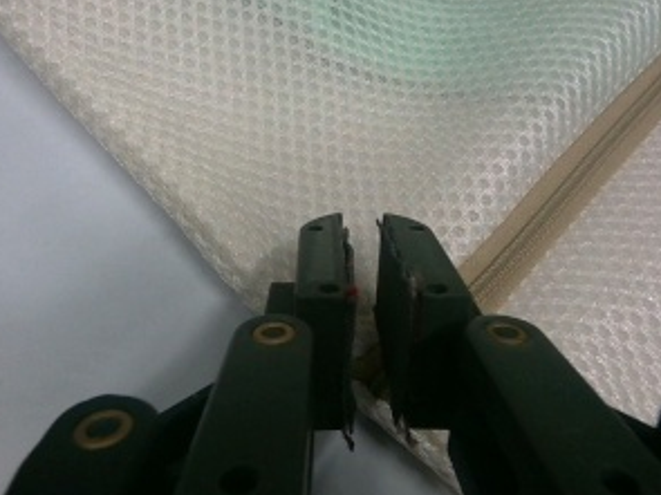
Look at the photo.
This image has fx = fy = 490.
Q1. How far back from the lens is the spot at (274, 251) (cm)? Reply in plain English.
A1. The distance from the camera to the spot at (274, 251) is 10.4 cm.

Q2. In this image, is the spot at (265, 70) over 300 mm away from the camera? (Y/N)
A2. N

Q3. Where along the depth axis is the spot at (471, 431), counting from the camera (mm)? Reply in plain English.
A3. Measured from the camera, the spot at (471, 431) is 71 mm away.

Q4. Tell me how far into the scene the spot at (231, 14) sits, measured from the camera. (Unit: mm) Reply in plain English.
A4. In camera coordinates, the spot at (231, 14) has a depth of 136 mm.

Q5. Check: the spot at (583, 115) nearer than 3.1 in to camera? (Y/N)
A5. N

